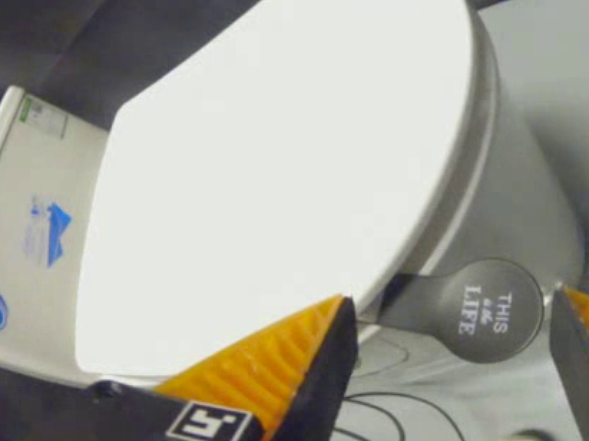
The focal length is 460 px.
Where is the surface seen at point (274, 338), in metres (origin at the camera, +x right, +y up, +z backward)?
(-0.008, -0.041, -0.136)

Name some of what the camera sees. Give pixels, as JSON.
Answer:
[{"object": "bowl", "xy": [515, 183]}, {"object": "tank", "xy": [6, 241]}, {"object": "dark round knob", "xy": [493, 309]}]

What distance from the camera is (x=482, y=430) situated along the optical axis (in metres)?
0.401

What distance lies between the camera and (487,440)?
0.391 metres

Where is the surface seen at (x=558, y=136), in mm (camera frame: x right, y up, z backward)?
(314, 109, -480)

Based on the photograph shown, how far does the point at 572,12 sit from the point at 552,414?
64.1 centimetres

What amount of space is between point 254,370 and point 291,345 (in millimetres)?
17

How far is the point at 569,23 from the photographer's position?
0.527 m

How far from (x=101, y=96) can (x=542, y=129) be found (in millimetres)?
1028

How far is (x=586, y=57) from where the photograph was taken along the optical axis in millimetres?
487

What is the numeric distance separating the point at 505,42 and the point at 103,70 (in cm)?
90.2

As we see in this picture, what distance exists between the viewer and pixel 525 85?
0.544 metres

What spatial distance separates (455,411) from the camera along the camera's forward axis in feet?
1.419

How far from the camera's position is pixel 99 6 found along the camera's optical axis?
2.740 feet

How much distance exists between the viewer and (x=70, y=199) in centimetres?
50.1
